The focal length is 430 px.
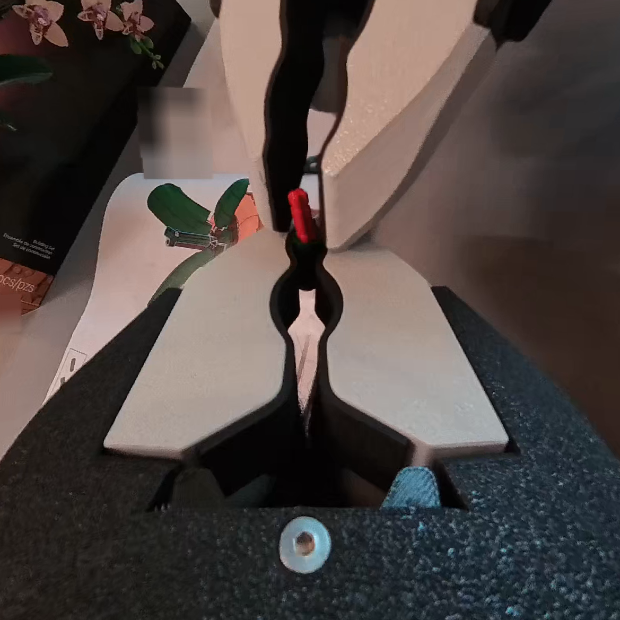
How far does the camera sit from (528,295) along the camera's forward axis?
0.538ft

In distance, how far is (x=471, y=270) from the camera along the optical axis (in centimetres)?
17.6

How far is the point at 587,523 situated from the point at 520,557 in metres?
0.01

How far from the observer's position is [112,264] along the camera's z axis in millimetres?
281

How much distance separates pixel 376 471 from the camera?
7.5cm

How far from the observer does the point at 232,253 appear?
10.8 cm

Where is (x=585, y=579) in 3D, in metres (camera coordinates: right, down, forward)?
(0.030, 0.028, 0.052)

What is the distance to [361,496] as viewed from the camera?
175 mm

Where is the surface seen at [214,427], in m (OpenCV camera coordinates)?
(-0.015, 0.017, 0.070)

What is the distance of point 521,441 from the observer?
6.8 cm

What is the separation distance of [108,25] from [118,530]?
1.121 ft

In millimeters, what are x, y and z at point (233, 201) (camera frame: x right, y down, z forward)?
(-46, -66, 244)

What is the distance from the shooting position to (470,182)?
0.18m

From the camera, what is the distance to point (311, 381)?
0.20 m
